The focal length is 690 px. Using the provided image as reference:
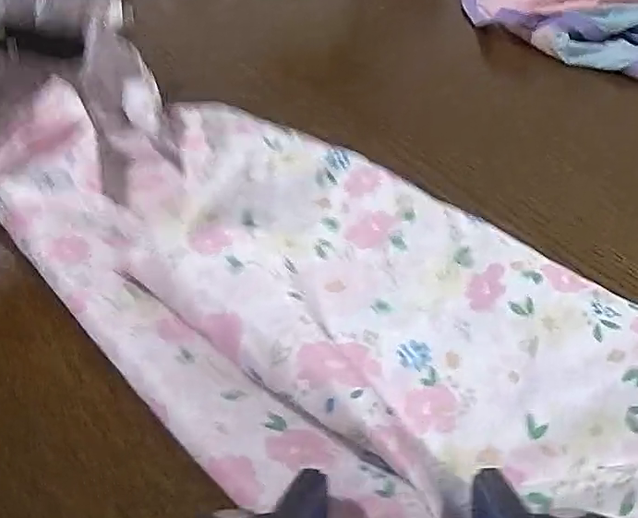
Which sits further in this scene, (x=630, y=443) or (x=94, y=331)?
(x=94, y=331)

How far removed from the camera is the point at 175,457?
0.626ft

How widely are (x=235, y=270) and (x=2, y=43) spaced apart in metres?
0.183

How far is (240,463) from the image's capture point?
0.167 metres

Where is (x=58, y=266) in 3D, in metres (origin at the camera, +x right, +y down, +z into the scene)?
(-0.099, 0.001, 0.248)

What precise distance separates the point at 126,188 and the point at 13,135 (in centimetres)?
7.8

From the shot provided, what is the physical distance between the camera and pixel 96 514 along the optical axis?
0.176 metres

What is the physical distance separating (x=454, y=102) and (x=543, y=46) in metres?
0.103

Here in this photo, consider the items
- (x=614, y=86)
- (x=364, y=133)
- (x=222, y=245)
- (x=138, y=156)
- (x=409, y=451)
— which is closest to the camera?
(x=409, y=451)

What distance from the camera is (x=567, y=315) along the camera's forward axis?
0.202 m

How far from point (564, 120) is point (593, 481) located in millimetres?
244

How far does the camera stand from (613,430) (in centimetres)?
16.2

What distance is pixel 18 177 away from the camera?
295mm

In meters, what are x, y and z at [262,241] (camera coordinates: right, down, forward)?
(-0.021, -0.007, 0.251)

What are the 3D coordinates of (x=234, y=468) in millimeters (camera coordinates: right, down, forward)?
(-22, 52, 168)

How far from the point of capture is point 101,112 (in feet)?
1.018

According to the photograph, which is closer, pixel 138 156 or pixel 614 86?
pixel 138 156

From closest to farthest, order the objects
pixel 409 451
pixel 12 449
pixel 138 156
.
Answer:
pixel 409 451
pixel 12 449
pixel 138 156

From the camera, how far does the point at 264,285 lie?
21.4 cm

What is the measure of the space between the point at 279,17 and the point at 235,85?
130mm

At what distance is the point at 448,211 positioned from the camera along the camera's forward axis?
26.0 centimetres

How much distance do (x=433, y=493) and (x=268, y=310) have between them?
7.2cm
